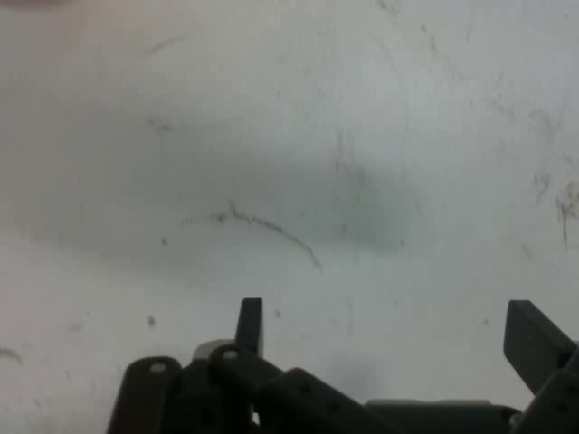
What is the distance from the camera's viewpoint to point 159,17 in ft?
0.841

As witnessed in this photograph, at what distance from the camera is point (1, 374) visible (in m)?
0.237

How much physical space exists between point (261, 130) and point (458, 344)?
0.144 metres

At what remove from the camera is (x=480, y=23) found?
0.286 metres

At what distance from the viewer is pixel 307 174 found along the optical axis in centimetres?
26.5

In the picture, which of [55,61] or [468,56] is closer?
[55,61]

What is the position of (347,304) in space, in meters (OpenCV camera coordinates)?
(0.028, 0.043, 0.265)

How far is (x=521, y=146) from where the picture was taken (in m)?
0.286

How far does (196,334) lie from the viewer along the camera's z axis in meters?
0.252

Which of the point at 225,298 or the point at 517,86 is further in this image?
the point at 517,86

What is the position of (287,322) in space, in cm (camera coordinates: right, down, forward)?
(-0.1, 5.0, 26.0)

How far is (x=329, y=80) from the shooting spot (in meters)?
0.270

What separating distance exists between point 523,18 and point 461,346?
6.86 inches

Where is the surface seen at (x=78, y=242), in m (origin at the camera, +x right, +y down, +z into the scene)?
(-0.094, 0.012, 0.245)

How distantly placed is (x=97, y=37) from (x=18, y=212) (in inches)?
3.40

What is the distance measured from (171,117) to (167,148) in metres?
0.015

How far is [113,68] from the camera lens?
0.252 metres

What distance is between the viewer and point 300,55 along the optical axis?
268mm

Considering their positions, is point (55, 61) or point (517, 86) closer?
point (55, 61)

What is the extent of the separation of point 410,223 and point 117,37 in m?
0.165

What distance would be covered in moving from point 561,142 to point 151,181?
211mm
